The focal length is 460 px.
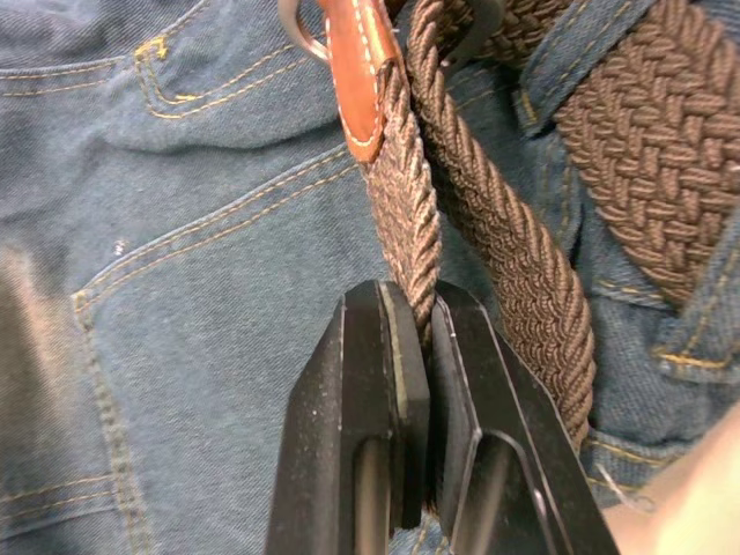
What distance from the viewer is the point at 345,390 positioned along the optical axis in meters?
0.06

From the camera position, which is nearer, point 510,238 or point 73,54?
point 510,238

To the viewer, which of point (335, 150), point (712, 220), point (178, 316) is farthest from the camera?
point (178, 316)

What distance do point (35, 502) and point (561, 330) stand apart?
23.1 cm

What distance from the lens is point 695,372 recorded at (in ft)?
0.27

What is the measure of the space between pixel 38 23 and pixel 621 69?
0.24 m

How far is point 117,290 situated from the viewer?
0.20m

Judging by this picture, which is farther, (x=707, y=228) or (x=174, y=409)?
(x=174, y=409)

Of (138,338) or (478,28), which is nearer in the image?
(478,28)

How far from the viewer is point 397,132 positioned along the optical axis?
0.08 m

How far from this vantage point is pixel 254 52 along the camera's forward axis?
0.522ft

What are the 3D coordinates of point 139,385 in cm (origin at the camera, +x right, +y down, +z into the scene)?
(-9.3, 4.8, 19.1)

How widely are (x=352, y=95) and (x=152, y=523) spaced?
0.609ft

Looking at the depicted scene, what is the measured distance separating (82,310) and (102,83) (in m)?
0.10

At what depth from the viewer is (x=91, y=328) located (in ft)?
0.67

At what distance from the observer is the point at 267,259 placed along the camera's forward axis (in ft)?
0.53

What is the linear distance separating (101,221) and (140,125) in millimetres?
47

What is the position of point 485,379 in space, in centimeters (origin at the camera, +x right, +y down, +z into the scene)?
(1.7, 1.5, 6.2)

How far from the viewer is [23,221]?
221mm

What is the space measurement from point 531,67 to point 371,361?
0.08 m

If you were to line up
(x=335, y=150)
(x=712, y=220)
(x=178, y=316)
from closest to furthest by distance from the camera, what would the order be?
1. (x=712, y=220)
2. (x=335, y=150)
3. (x=178, y=316)

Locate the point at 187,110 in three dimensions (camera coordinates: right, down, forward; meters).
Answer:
(-0.066, -0.061, 0.174)

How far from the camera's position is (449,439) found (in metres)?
0.06
